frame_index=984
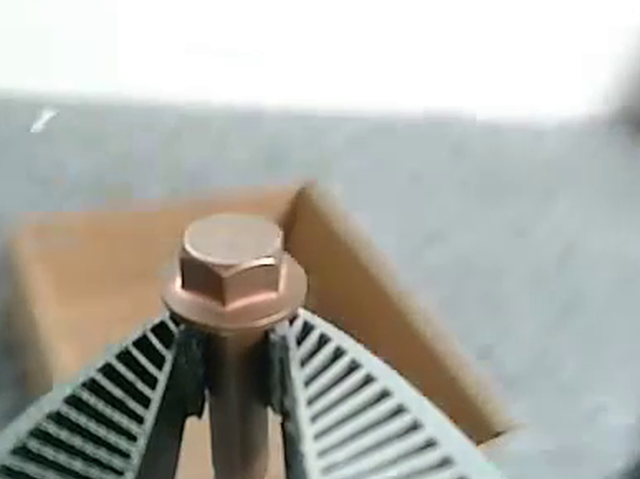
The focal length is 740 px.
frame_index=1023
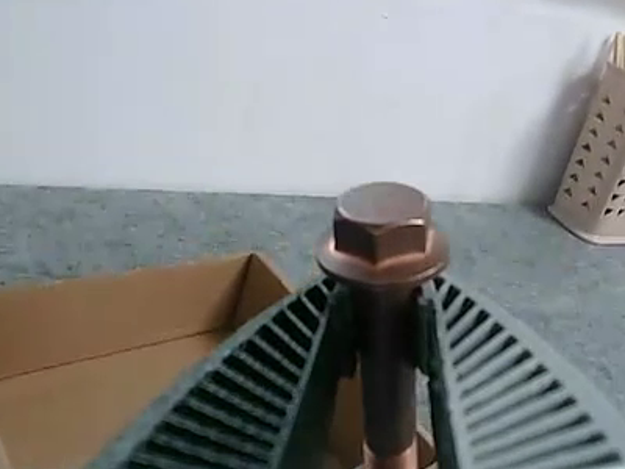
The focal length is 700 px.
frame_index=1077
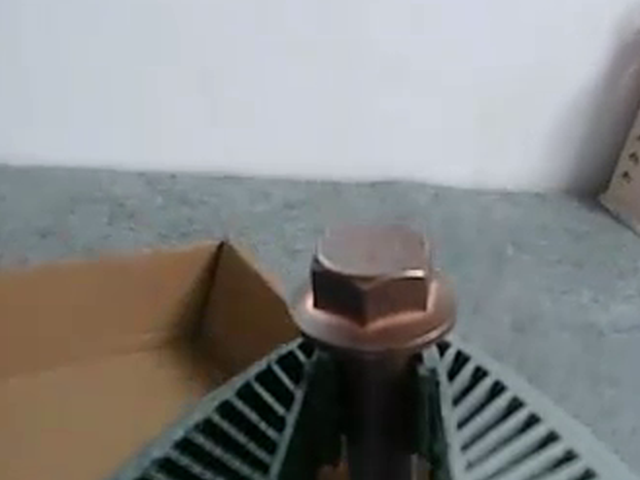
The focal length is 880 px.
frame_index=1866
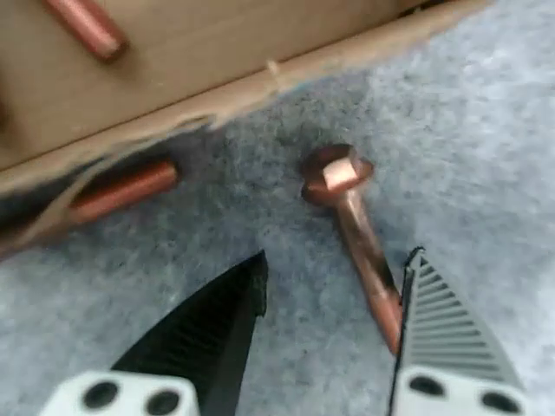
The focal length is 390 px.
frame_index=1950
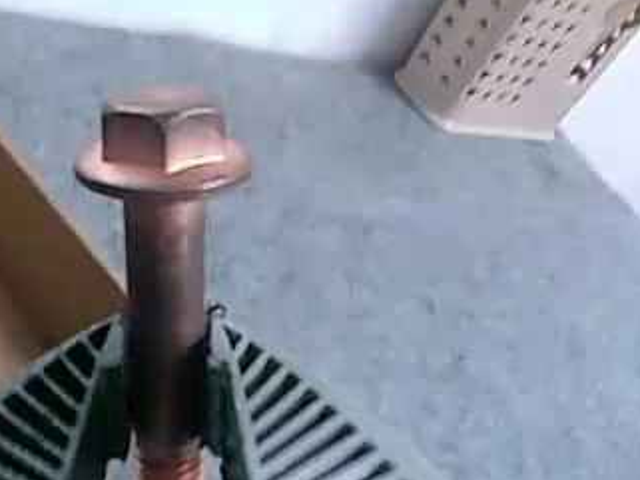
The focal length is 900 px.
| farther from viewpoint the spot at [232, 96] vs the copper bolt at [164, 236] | the spot at [232, 96] |
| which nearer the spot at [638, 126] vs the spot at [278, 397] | the spot at [278, 397] |
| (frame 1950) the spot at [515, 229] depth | 60.7 centimeters |
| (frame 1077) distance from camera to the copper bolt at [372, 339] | 11.3 centimeters |
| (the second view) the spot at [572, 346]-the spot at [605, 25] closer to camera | the spot at [572, 346] |
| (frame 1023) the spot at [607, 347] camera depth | 49.4 centimeters |
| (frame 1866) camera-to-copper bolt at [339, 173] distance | 11.3 centimeters |
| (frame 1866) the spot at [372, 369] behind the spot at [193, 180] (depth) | 2.4 centimeters |
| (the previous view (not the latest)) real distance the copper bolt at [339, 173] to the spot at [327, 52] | 3.5 centimeters |
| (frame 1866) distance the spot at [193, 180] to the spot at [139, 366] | 5.6 centimeters |
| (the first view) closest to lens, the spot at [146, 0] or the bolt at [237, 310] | the bolt at [237, 310] |
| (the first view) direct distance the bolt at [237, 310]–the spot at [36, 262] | 22.1 centimeters |
